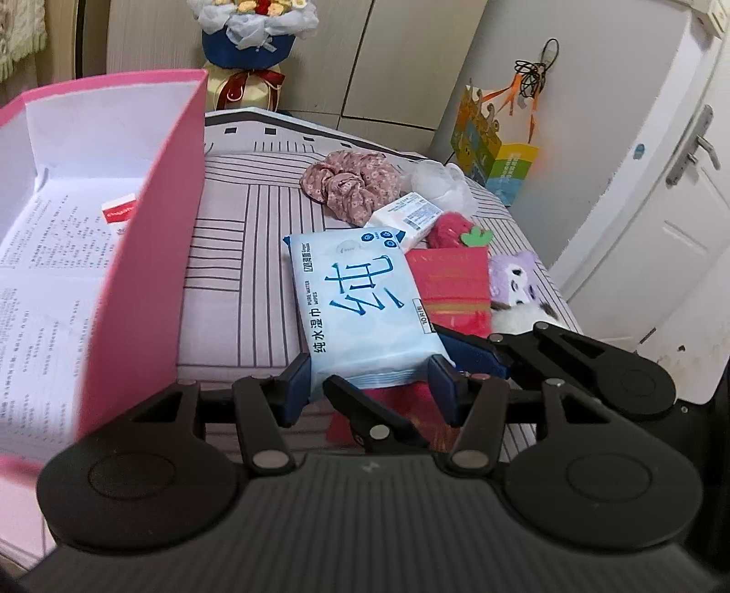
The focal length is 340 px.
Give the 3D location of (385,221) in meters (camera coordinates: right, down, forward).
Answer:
(0.015, -0.051, 0.288)

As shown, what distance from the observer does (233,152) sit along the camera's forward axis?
35.6cm

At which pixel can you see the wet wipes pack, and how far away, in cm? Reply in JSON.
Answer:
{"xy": [365, 297], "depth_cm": 17.3}

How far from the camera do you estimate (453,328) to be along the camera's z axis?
0.698 feet

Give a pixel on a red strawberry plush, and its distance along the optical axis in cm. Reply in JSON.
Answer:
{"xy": [456, 231], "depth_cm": 30.2}

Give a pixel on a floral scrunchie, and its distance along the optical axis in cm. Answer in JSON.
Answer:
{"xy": [354, 183], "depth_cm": 30.2}

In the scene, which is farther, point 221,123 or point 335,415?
point 221,123

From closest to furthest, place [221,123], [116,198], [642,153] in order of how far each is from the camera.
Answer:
[116,198], [221,123], [642,153]

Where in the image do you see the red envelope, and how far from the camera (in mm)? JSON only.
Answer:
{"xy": [456, 292], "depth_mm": 237}

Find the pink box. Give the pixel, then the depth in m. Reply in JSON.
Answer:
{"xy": [151, 256], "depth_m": 0.125}

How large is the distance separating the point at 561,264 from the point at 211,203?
2.254 ft

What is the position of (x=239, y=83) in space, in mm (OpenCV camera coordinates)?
(-269, -417, 592)

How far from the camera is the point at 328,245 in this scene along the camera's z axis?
198 mm

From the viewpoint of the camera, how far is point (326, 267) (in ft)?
0.614

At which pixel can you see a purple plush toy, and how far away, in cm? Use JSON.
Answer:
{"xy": [516, 278], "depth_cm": 27.1}

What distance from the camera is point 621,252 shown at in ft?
2.145

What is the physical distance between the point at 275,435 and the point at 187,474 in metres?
0.023

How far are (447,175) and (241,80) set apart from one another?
52.6 cm

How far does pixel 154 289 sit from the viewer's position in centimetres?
13.2

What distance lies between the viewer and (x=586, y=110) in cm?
53.9

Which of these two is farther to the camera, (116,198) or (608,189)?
(608,189)

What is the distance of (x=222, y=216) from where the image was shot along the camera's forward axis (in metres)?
0.274

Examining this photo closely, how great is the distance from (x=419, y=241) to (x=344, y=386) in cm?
19.8
